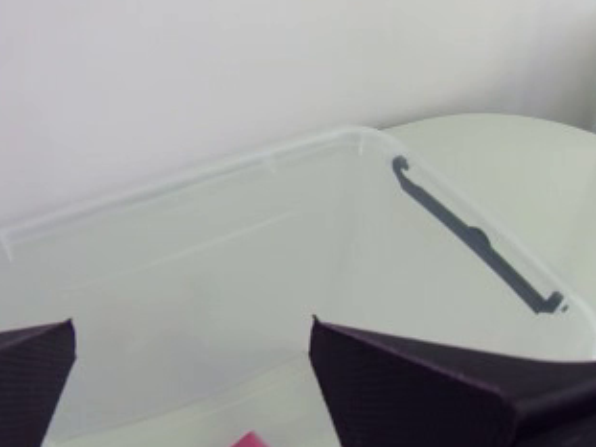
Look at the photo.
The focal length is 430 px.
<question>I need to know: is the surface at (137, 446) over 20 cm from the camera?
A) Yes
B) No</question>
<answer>A)</answer>
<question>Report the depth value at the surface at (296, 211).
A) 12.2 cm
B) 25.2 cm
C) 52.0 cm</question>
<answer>B)</answer>
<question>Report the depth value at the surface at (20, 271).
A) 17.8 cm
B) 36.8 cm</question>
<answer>A)</answer>
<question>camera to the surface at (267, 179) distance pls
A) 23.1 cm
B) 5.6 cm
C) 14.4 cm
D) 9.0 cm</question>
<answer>A)</answer>
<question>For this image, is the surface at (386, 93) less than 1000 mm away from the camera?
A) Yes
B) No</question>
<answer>A)</answer>
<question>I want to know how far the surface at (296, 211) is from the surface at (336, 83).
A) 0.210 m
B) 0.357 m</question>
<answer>B)</answer>
